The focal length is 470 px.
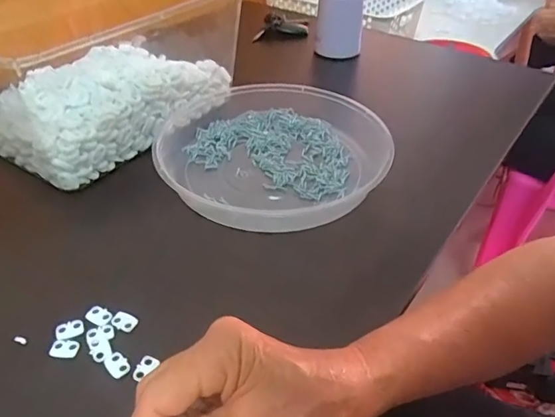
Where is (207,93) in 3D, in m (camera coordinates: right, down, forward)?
(-0.084, -0.139, 0.569)

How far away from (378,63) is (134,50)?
0.42 meters

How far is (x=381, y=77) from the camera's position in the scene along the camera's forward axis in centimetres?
86.9

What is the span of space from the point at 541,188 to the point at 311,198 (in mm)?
772

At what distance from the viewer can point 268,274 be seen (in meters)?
1.13

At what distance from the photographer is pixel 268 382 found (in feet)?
0.70

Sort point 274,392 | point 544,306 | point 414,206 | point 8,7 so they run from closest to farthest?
point 274,392 < point 544,306 < point 8,7 < point 414,206

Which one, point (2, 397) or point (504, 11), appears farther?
point (504, 11)

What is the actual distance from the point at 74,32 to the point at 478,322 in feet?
2.34

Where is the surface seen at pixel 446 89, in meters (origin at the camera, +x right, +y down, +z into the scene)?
(0.301, -0.212, 0.840)

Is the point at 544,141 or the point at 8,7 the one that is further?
the point at 544,141

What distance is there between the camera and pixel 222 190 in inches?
18.58

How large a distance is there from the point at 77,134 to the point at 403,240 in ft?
2.66

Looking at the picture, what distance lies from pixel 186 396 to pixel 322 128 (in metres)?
0.40

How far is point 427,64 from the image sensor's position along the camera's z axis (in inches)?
32.09

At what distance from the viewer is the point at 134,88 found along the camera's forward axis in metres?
0.48

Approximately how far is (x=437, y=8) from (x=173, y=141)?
41.36 inches

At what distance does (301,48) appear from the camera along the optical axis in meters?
0.80

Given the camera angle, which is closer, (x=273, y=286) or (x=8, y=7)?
(x=8, y=7)

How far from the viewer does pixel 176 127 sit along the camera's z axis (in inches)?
22.00

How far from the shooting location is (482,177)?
3.146ft

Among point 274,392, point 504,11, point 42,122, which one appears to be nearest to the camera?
point 274,392

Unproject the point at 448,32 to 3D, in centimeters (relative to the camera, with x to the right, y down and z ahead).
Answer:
(40.0, -41.3, 110.6)
